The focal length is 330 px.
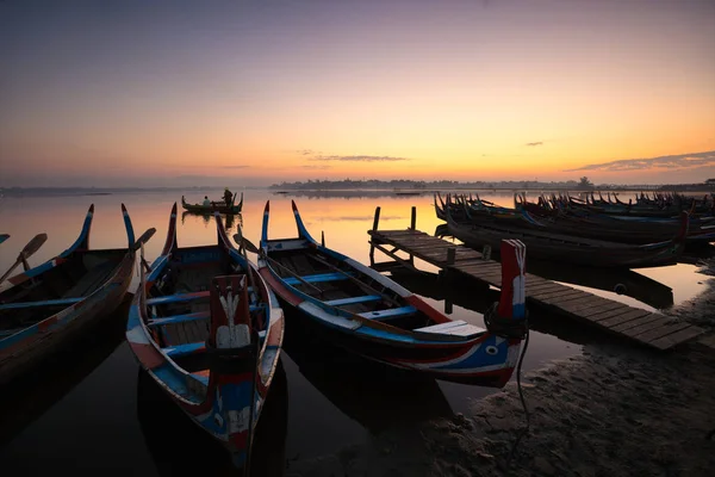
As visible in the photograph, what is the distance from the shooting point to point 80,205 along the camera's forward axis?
58750 millimetres

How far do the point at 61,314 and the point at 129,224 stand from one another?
6.01 m

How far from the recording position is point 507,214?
65.5 ft

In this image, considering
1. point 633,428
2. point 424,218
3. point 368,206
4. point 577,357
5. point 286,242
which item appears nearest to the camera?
point 633,428

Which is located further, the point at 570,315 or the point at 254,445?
the point at 570,315

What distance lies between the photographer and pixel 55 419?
5.29 m

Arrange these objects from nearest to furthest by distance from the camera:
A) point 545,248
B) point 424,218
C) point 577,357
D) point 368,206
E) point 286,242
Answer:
point 577,357
point 286,242
point 545,248
point 424,218
point 368,206

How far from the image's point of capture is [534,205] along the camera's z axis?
2367 centimetres

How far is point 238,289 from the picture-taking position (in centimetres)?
305

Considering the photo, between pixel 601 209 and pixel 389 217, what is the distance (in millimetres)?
20922

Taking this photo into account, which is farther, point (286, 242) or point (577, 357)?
point (286, 242)

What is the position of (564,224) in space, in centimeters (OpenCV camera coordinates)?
(1207, -80, 1912)

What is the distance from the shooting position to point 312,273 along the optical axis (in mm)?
10062

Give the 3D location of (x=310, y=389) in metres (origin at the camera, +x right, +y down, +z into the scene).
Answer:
(-0.89, 2.85, 6.20)

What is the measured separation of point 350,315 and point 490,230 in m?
14.9

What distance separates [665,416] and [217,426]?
6.12 m

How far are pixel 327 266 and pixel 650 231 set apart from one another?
18965 mm

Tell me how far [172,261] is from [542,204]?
3151 centimetres

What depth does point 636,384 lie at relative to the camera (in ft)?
18.4

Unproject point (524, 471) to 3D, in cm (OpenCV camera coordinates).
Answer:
(199, 278, 390)

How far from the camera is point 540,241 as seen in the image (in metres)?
15.1

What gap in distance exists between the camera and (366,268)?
825cm

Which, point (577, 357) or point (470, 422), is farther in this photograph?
point (577, 357)
